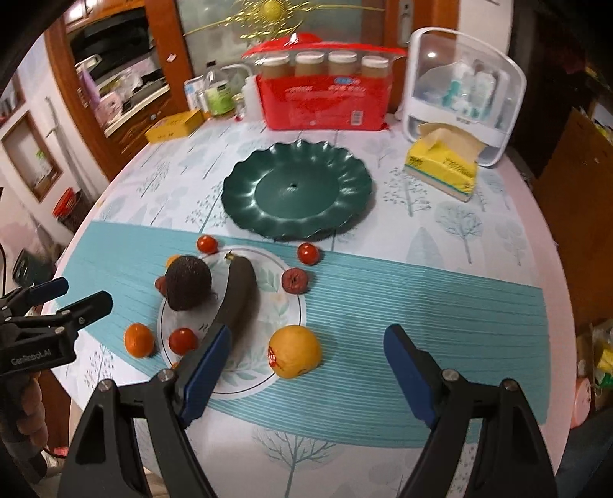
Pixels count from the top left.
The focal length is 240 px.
| depth at the surface at column 422, row 405 | 67 mm |
| Euclidean distance the surface at column 422, row 405 to the surface at column 416, row 297 | 220 mm |
| depth reading for the surface at column 311, row 140 | 461 mm |
| camera range to the surface at column 483, row 357 | 215 mm |
| the surface at column 165, row 354 depth estimate | 244 mm |
| depth reading for the surface at column 259, row 196 | 366 mm |
| camera range to the surface at column 249, row 354 | 244 mm |
| distance between the surface at column 311, row 140 and the surface at column 249, row 354 | 435 mm |
